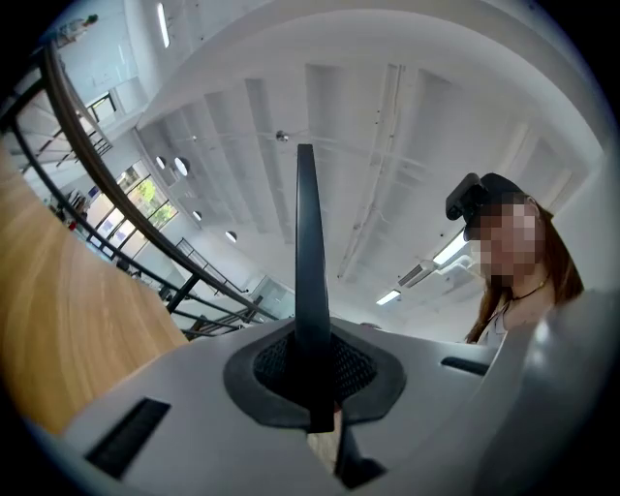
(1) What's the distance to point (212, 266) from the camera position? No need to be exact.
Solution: 592 cm
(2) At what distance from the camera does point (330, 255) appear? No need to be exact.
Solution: 504 cm
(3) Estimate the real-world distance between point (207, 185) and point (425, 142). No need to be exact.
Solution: 731 cm
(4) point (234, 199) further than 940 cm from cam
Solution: No
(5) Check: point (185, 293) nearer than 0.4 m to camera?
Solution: No
